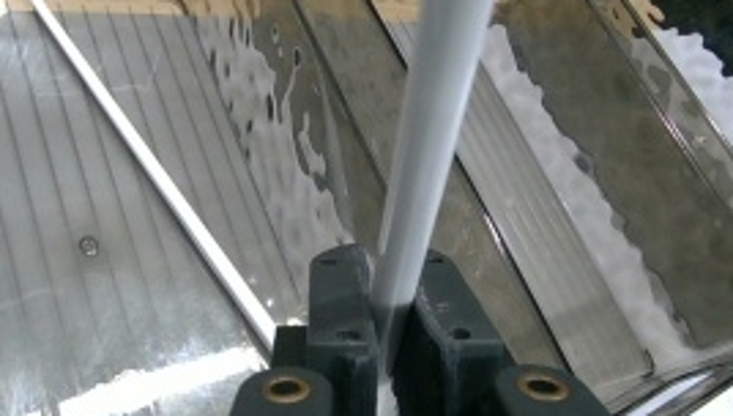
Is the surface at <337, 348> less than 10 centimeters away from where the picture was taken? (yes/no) yes
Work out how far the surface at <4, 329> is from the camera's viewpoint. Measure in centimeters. 17.8 centimeters
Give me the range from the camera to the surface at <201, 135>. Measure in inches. 10.0 inches
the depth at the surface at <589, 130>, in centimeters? 33.6 centimeters
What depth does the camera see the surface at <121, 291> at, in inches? 8.0 inches
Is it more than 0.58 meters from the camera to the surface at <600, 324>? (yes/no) no
